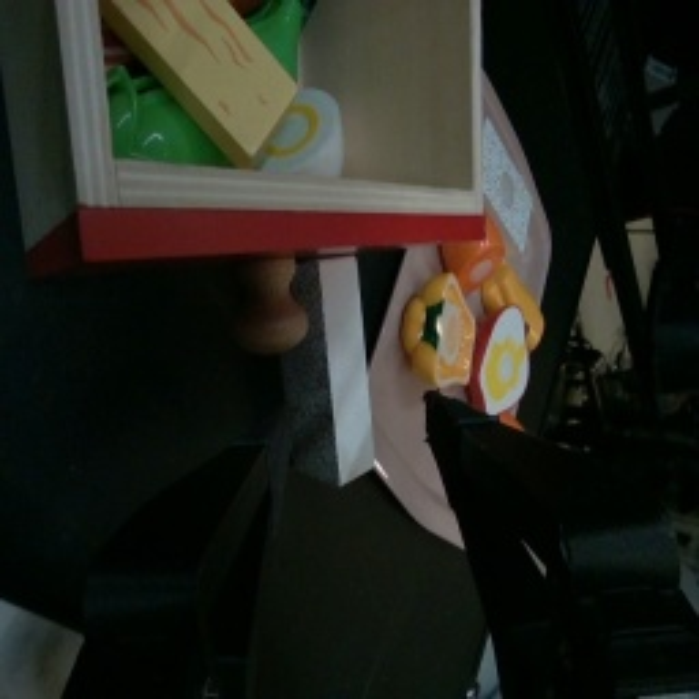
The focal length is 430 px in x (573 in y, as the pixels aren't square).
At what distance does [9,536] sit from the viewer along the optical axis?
13.0cm

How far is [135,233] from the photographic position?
0.229 feet

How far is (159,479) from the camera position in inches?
6.25

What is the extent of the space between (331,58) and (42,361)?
5.00 inches

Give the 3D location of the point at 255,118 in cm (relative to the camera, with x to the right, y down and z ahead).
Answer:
(-2.8, -5.2, 12.5)

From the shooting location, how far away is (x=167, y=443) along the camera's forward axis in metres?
0.160

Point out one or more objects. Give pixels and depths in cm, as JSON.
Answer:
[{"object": "box", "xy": [274, 187], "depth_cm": 8.7}]

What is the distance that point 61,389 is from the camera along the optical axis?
0.137 m

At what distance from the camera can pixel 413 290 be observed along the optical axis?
9.64 inches

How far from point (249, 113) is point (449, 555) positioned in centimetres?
23.8

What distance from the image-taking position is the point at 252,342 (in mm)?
125

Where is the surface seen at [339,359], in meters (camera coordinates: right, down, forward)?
(-0.004, 0.002, 0.172)

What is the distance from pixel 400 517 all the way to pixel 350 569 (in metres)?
0.039

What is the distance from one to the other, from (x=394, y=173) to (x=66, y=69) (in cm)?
10.2

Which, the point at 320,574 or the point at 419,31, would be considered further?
the point at 320,574

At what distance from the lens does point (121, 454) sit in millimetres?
150

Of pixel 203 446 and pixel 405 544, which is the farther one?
pixel 405 544

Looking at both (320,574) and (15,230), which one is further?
(320,574)
